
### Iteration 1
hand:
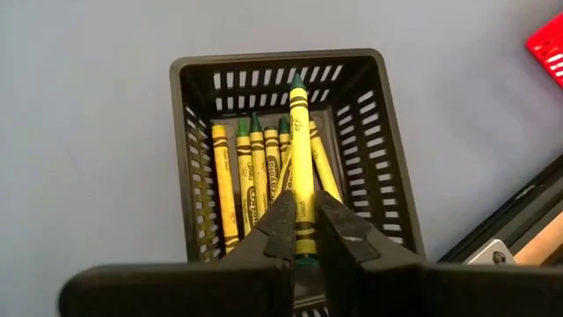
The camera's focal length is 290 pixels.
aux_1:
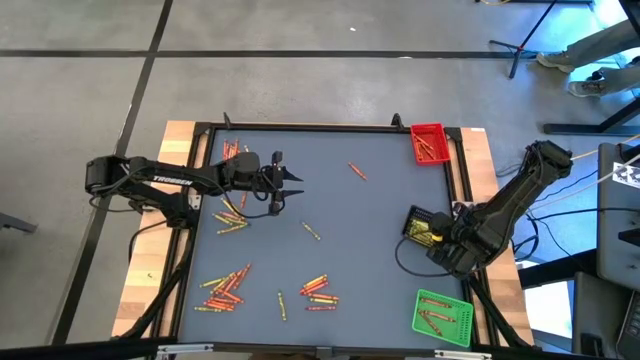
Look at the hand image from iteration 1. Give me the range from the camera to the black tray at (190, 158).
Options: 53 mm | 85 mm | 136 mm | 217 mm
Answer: 136 mm

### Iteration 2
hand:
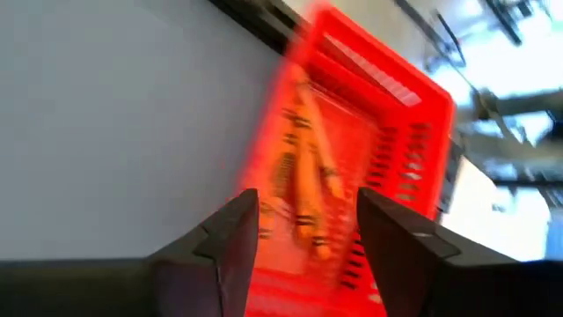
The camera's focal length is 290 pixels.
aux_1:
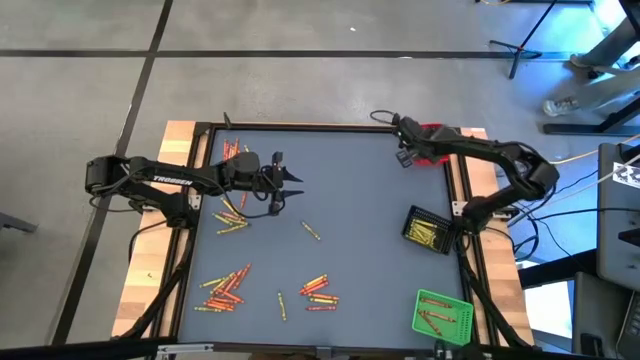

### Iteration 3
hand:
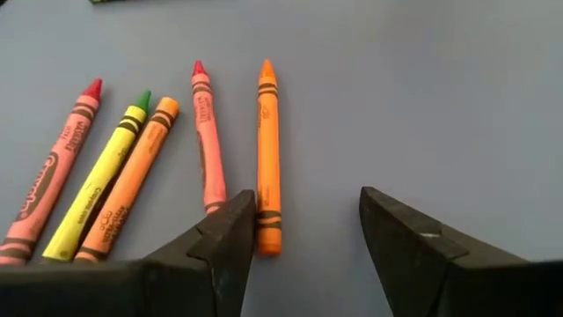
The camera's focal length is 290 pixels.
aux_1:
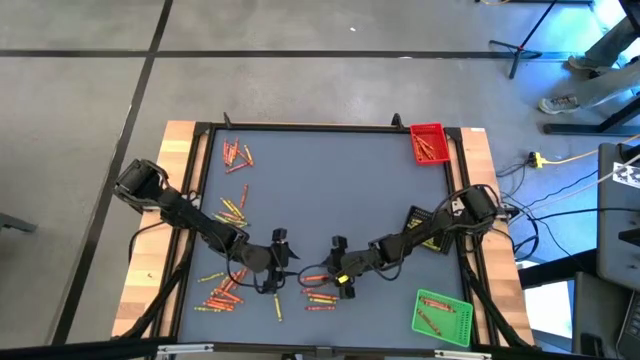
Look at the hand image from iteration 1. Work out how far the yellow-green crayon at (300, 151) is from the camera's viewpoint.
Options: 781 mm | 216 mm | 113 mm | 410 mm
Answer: 113 mm
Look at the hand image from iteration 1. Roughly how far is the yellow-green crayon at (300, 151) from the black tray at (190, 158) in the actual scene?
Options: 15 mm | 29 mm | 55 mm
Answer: 55 mm
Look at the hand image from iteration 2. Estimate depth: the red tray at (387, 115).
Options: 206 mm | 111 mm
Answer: 206 mm
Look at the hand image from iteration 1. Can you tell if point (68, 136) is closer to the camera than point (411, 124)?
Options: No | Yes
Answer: Yes
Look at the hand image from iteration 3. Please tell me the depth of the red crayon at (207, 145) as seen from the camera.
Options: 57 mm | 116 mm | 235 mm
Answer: 116 mm
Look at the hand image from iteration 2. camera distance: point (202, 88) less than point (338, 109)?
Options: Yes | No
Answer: Yes
